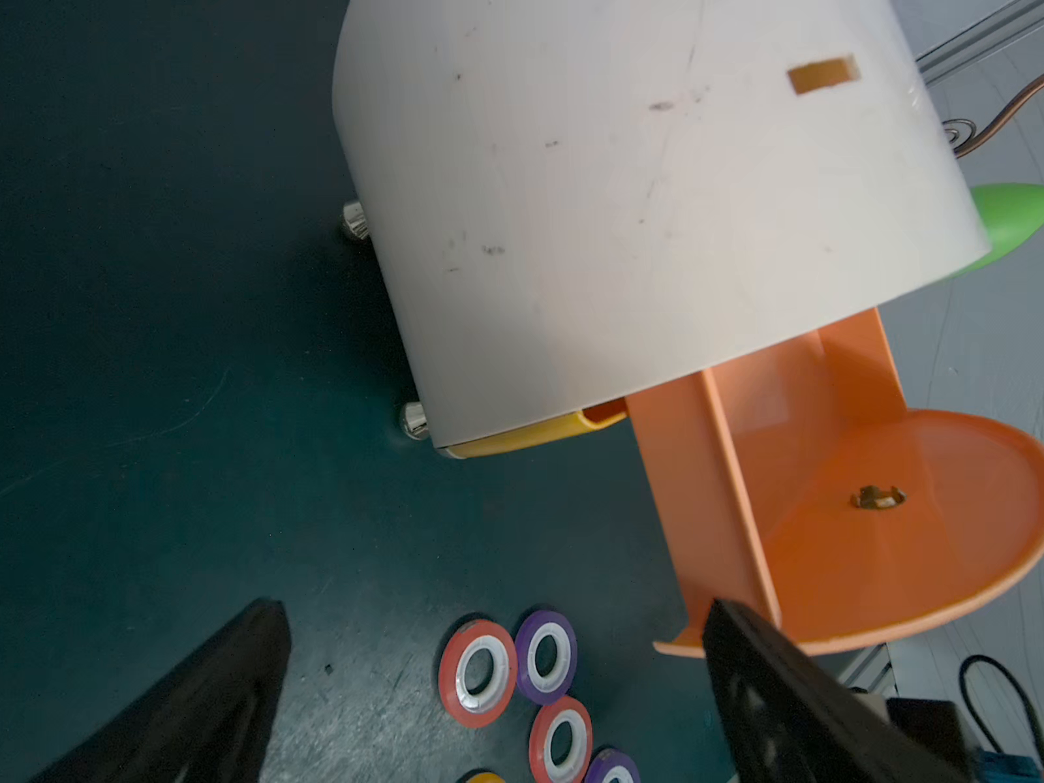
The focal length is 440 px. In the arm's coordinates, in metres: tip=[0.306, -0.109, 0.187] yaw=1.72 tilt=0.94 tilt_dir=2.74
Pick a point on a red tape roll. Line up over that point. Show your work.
Red tape roll: at (472, 708)
Where the gripper would land: (307, 567)
Error right in the picture ≈ 0.102 m
Error up in the picture ≈ -0.079 m
Picture right, in the arm's axes = (cos(yaw), sin(yaw)) = (cos(1.72), sin(1.72)) = (-0.149, 0.989)
Picture up, in the arm's axes = (-sin(yaw), cos(yaw)) = (-0.989, -0.149)
Move = error right · picture right + error up · picture up = 0.102 · (-0.149, 0.989) + (-0.079) · (-0.989, -0.149) = (0.063, 0.113) m
Target = tip + move = (0.306, -0.109) + (0.063, 0.113) = (0.369, 0.004) m
Distance to move = √(0.063² + 0.113²) = 0.129 m
Lined up before moving (within 0.02 m)? 0.129 ≥ 0.02, so no
